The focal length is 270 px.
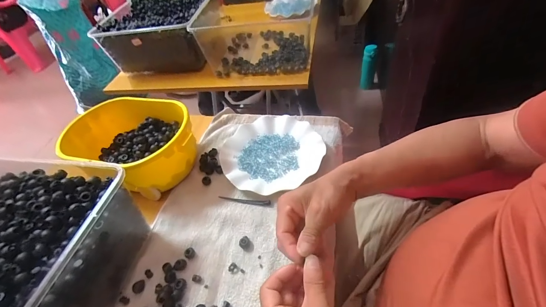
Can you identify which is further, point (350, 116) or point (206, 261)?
point (350, 116)

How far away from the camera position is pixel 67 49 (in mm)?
1267

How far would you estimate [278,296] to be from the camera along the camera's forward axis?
0.296m

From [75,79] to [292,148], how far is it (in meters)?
1.412

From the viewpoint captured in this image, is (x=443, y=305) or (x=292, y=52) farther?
(x=292, y=52)

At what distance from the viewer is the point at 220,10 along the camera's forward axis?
40.40 inches

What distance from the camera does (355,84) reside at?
161.5 centimetres

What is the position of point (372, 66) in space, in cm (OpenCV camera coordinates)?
(48.4, -42.6, 134.3)

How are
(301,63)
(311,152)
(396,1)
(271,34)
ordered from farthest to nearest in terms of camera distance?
(396,1) > (271,34) > (301,63) > (311,152)

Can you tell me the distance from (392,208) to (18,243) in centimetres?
52.1

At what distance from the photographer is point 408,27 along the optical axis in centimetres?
143.7

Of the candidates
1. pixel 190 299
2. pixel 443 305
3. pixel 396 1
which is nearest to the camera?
pixel 443 305

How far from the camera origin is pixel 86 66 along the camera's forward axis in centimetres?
132.7

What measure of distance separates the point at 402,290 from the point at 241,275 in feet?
0.664

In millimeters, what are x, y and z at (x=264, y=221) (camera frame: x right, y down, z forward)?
(-13, 107, 431)

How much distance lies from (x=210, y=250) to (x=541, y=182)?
0.387 m

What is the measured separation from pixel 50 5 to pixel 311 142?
1585 mm

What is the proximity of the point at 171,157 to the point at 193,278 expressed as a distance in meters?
0.185

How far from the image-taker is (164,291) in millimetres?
365

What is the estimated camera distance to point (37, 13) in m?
1.136

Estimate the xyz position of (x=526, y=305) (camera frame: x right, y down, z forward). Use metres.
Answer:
(0.192, 0.115, 0.208)

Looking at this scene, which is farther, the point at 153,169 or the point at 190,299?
the point at 153,169

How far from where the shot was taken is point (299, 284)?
322mm
